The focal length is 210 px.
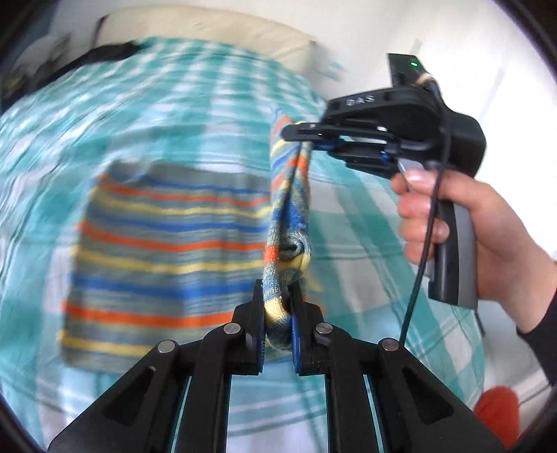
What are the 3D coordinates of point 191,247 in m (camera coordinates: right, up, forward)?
(-0.090, -0.018, 0.217)

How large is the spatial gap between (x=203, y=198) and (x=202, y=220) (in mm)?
41

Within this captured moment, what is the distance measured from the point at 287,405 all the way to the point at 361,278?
193 mm

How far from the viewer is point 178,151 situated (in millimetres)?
320

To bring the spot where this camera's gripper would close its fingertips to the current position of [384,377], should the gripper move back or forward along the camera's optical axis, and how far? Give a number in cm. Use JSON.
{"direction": "back", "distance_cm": 8.2}

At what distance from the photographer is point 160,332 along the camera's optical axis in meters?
0.150

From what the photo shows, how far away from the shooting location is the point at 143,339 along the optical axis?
0.458 ft

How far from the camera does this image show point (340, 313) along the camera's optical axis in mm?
228

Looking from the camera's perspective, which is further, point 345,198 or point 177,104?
point 177,104

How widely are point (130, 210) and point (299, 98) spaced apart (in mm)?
1140

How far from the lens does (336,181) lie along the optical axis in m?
0.432

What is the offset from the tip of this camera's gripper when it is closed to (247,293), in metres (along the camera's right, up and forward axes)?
(-0.027, -0.025, 0.071)

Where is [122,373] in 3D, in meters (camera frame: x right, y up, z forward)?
(-0.125, -0.115, 0.112)

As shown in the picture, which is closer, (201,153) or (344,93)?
(201,153)

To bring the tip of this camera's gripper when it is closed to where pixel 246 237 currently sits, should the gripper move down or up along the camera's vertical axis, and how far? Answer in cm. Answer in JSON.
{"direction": "up", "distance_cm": 2.8}

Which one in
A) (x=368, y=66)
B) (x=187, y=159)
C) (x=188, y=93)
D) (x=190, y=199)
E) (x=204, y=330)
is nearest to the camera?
(x=204, y=330)

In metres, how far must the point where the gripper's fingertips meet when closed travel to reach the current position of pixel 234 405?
0.113

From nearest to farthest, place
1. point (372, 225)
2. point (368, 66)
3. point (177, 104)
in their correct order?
1. point (372, 225)
2. point (177, 104)
3. point (368, 66)

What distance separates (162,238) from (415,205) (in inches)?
9.63

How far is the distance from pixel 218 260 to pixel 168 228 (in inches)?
2.81

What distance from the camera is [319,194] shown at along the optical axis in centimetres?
37.5

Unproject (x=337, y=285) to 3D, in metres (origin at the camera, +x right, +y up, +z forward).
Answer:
(0.076, -0.067, 0.252)

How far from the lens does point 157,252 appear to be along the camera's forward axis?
19.8 cm

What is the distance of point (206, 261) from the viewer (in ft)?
0.699

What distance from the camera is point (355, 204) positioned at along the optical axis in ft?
1.301

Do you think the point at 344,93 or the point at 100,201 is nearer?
the point at 100,201

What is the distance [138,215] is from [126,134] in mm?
205
